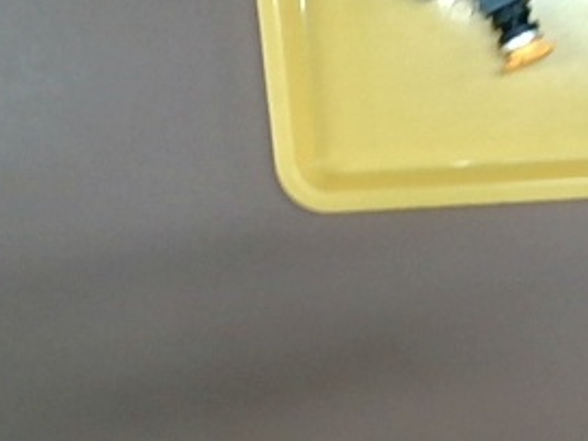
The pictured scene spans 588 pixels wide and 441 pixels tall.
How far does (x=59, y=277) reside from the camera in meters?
0.68

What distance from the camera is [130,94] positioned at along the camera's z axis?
2.109 feet

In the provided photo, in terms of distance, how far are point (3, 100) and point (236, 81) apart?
0.18 metres

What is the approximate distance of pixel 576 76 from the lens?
0.57 m

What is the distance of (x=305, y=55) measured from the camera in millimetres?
604

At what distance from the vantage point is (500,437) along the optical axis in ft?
2.06

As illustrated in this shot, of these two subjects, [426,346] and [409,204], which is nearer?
[409,204]

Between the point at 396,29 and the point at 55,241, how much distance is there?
0.31m

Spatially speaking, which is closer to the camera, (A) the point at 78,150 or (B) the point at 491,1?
(B) the point at 491,1

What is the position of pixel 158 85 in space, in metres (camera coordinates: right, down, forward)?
(-0.095, -0.097, 0.636)

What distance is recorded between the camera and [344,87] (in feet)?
1.99

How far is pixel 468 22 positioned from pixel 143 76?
0.778 ft

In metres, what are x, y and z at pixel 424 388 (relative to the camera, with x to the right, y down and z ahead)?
(0.101, 0.129, 0.633)

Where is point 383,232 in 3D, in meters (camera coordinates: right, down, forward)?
(0.067, 0.009, 0.618)

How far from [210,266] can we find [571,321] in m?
0.28

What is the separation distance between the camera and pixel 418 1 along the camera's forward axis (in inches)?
22.95

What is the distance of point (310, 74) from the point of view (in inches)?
23.94

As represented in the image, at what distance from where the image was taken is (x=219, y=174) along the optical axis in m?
0.64

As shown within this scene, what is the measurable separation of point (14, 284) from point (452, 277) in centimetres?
34.5

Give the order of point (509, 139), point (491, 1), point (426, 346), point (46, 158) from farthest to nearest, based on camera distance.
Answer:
point (46, 158), point (426, 346), point (509, 139), point (491, 1)

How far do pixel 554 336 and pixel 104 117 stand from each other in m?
0.37

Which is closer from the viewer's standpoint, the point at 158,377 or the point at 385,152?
the point at 385,152

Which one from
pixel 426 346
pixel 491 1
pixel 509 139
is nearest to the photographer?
pixel 491 1
